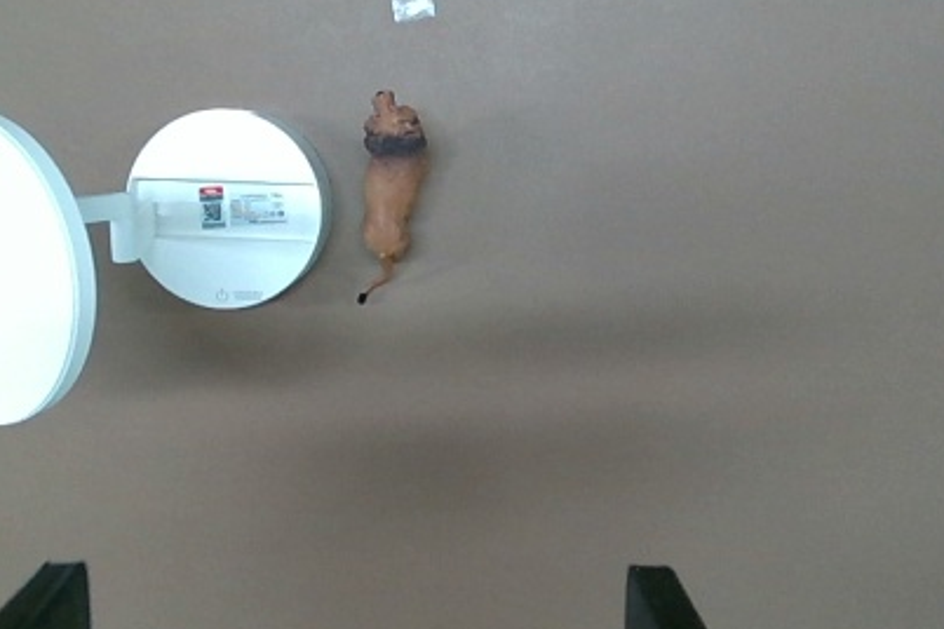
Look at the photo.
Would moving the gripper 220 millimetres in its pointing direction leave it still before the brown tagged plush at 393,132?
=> yes
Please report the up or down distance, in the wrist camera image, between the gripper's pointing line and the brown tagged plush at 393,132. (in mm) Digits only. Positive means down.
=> -92
